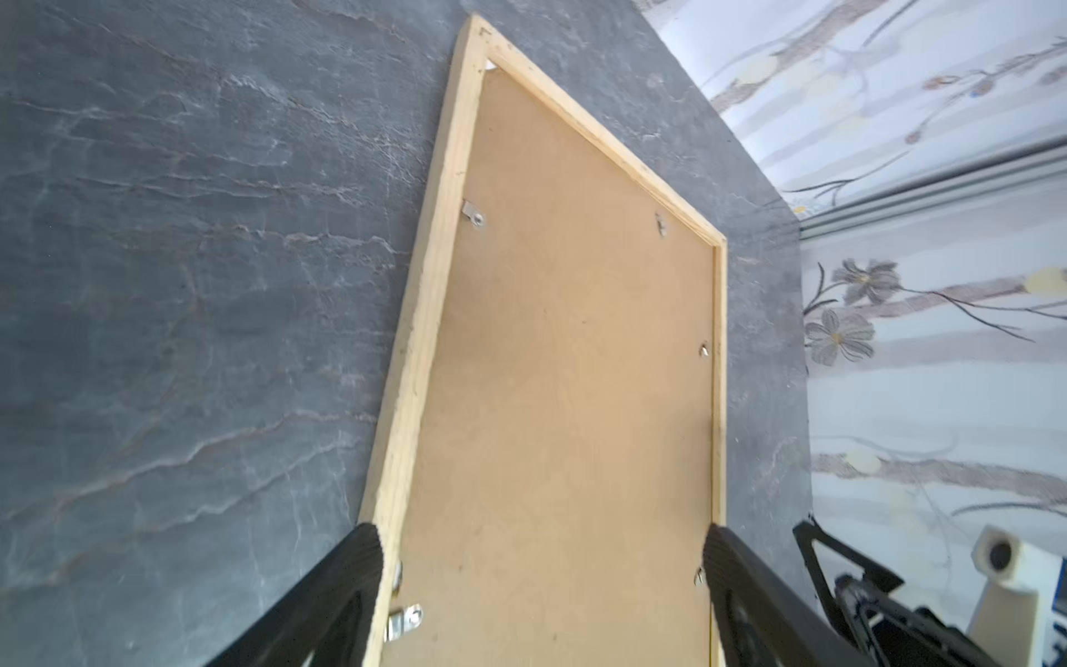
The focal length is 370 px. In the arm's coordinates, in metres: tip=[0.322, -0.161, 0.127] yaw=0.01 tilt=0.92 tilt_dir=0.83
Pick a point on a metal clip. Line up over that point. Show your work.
Metal clip: pixel (405, 619)
Where the gripper would land: (389, 477)
Error right in the image: about 0.012 m
Error up in the image: about -0.061 m
Image right, in the arm's axes = (cos(yaw), sin(yaw)) = (cos(0.01), sin(0.01)) = (1.000, 0.010)
Image up, in the arm's axes = (-sin(yaw), cos(yaw)) = (-0.010, 1.000)
Move = error right * image right + error up * image up = 0.012 * (1.000, 0.010) + (-0.061) * (-0.010, 1.000) = (0.013, -0.061) m
Target = tip + move = (0.322, -0.161) + (0.013, -0.061) = (0.335, -0.222) m
Distance to move = sqrt(0.013^2 + (-0.061)^2) = 0.062 m
Lined up before moving (within 0.02 m)? 0.062 >= 0.02, so no
